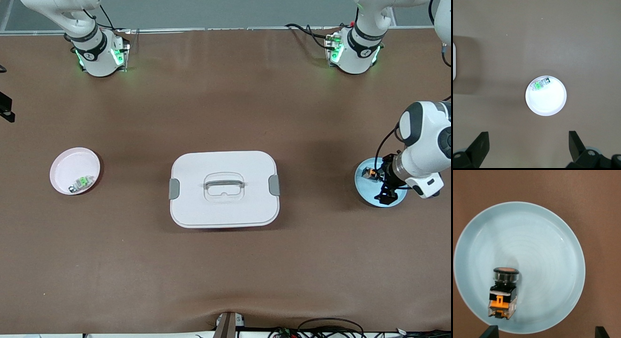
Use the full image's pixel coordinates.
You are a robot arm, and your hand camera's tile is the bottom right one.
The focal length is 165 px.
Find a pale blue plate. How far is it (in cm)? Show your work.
Position in the image: (541, 244)
Edge pixels: (453, 267), (585, 267)
Size in pixels = 585 - 453 = 132 px
Physical size ≈ 18.6 cm
Depth = focal length × physical size / size in pixels = 165 × 18.6 / 132 = 23.3 cm
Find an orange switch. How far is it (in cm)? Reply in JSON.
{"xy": [504, 292], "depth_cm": 21.6}
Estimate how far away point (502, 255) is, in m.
0.24
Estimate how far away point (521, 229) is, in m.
0.23
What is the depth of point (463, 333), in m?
0.27
